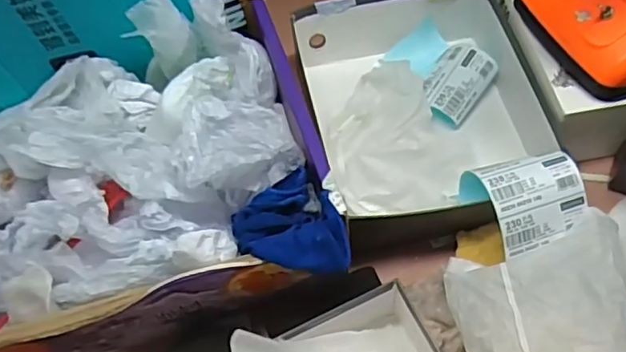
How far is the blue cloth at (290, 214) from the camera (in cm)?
55.0
